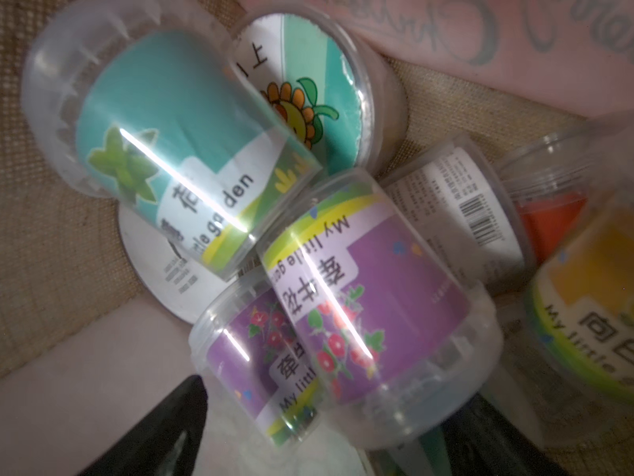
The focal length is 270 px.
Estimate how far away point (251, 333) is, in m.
0.116
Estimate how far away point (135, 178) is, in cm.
8.1
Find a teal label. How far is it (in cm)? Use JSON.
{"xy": [186, 146], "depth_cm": 7.8}
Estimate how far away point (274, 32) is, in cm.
11.9
